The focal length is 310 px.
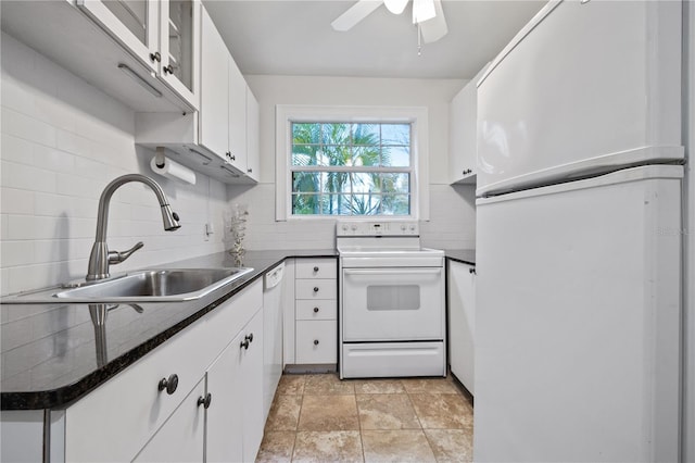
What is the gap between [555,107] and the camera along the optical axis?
0.75 metres

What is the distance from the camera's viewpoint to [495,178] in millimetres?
1047

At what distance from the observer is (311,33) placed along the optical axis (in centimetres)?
229

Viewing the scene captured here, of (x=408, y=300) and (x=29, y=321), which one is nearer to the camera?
(x=29, y=321)

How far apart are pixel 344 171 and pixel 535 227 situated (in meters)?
2.40

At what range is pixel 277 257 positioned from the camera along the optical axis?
223 centimetres

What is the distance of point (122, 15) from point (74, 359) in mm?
1060

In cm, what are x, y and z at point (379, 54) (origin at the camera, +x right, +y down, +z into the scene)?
(26, -146, 256)

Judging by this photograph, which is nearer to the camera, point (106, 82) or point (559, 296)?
point (559, 296)

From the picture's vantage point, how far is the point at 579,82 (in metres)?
0.68

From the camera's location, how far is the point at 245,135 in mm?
2355

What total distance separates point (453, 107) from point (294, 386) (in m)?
2.70

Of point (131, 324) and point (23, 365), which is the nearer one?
point (23, 365)

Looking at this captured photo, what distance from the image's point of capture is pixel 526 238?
0.87 m

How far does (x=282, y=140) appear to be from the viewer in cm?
292

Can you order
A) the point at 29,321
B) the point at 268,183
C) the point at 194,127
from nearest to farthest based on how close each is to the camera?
the point at 29,321 < the point at 194,127 < the point at 268,183

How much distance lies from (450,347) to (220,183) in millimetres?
2314

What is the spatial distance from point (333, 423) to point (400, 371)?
0.69m

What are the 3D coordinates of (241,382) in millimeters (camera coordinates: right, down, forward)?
(-401, 570, 1177)

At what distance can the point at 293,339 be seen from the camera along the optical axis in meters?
2.35

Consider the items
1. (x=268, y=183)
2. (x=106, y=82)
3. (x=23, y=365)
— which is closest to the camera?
(x=23, y=365)

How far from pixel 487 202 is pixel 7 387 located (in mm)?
1183

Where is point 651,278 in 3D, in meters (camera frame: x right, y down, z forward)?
(0.53, 0.08, 0.54)
